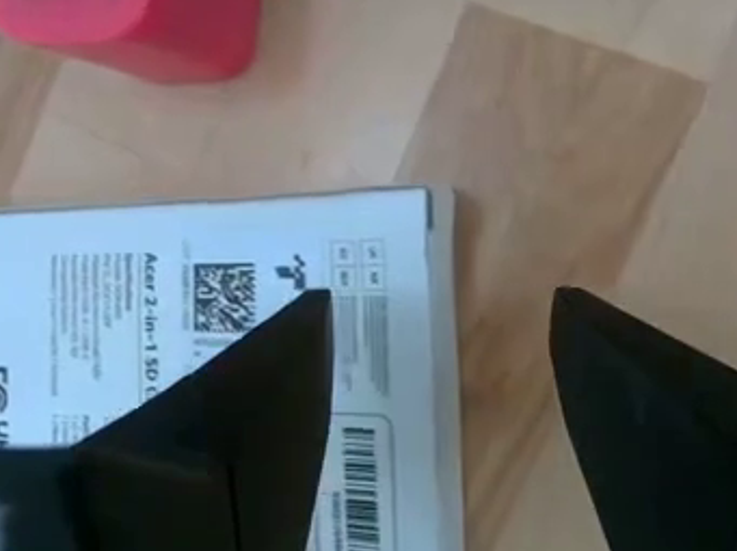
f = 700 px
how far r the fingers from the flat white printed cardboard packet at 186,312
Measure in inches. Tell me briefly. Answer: Close to 2.0 in.
